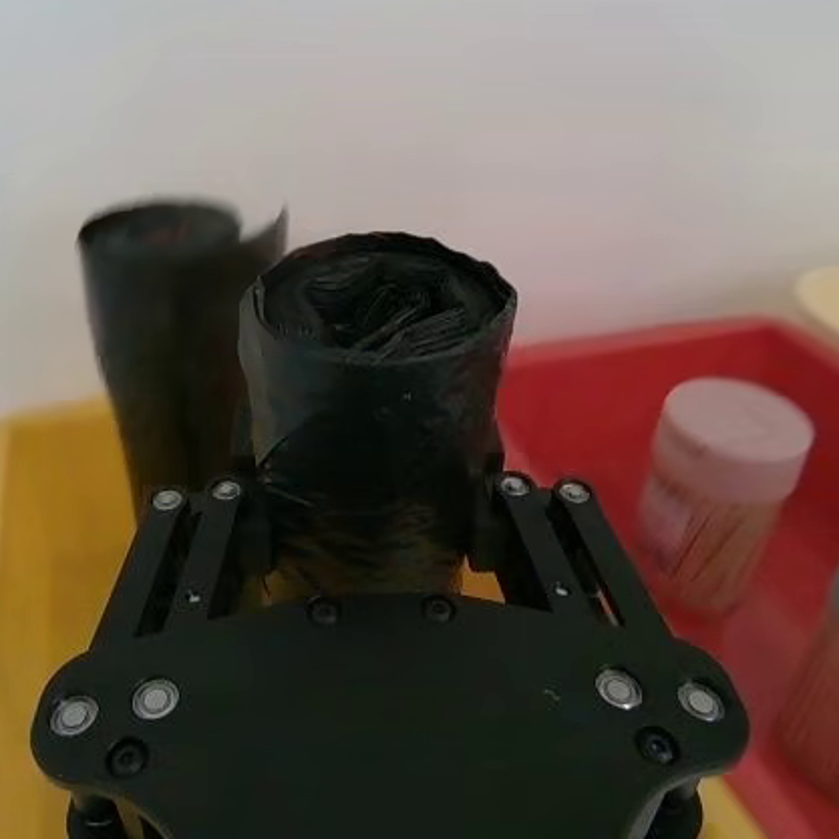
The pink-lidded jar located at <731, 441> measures 4.8 cm across.
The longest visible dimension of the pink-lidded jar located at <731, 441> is 8.8 cm.
